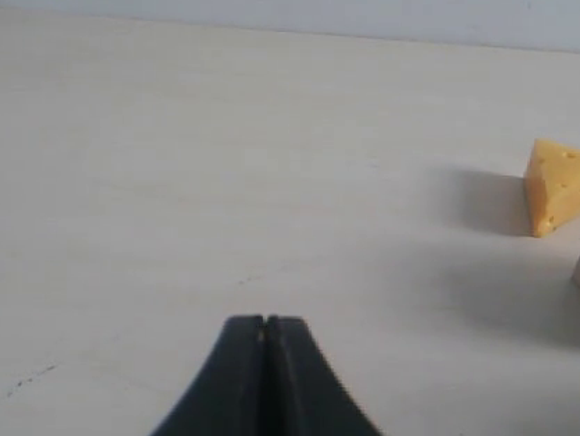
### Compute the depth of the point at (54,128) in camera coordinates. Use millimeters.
486

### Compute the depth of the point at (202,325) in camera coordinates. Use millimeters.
351

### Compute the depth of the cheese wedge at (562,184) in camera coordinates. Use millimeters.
422

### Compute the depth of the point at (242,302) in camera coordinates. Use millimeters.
366

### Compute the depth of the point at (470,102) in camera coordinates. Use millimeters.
574

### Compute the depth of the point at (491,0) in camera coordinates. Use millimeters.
650

